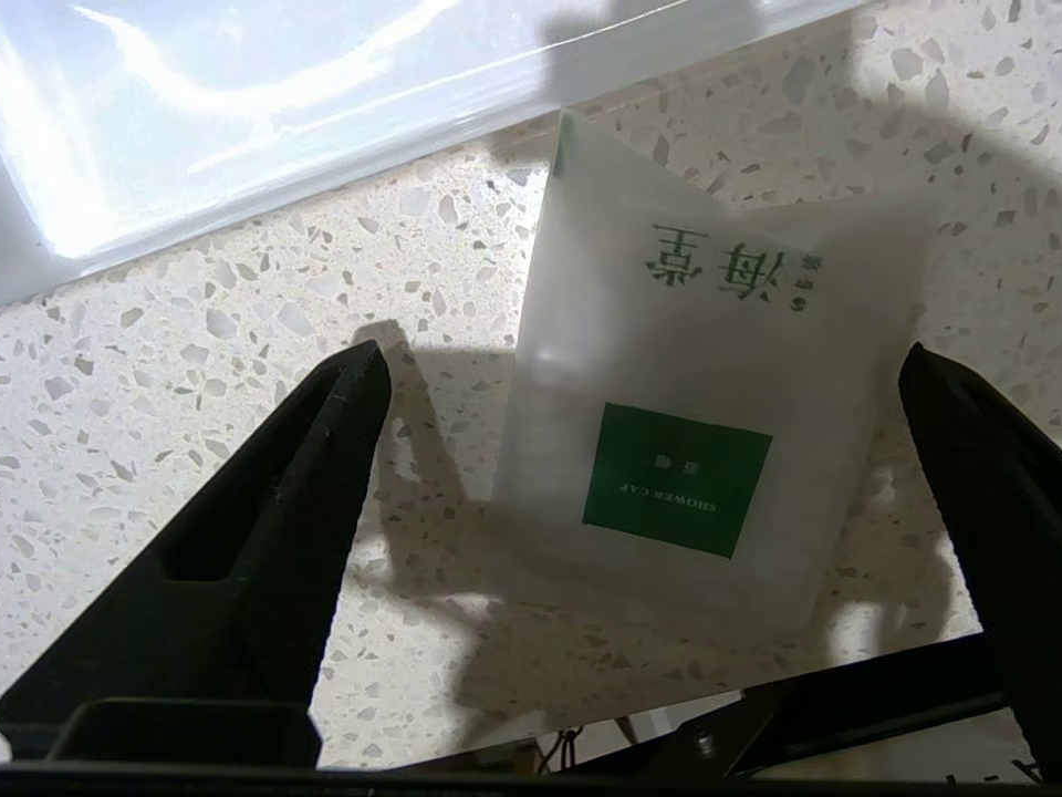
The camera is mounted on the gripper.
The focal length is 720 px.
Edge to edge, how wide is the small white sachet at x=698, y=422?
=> about 6.8 centimetres
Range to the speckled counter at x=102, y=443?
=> about 14.5 centimetres
